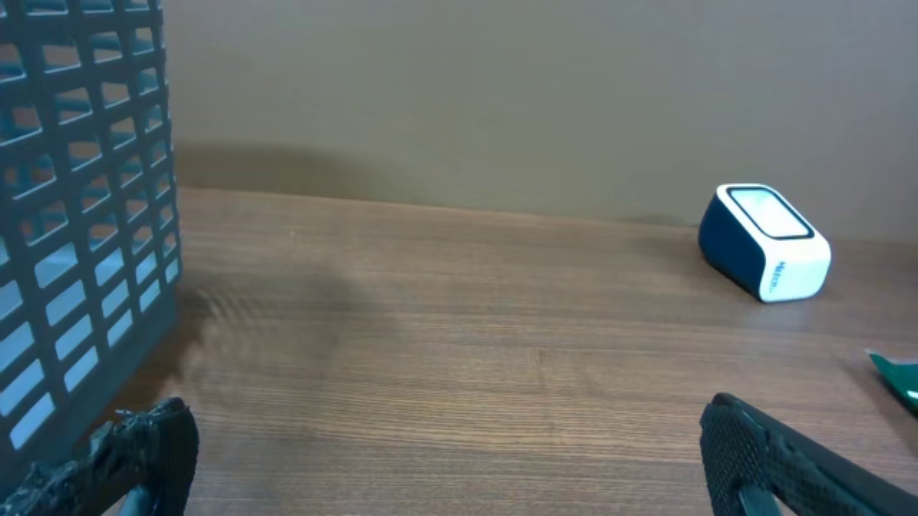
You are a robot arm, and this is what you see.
### Do we move right or left to line up with the grey slotted basket at <91, 263>?
left

### In the approach direction, what's the distance between the fingertips and the grey slotted basket at <91, 263>? Round it.
~15 cm

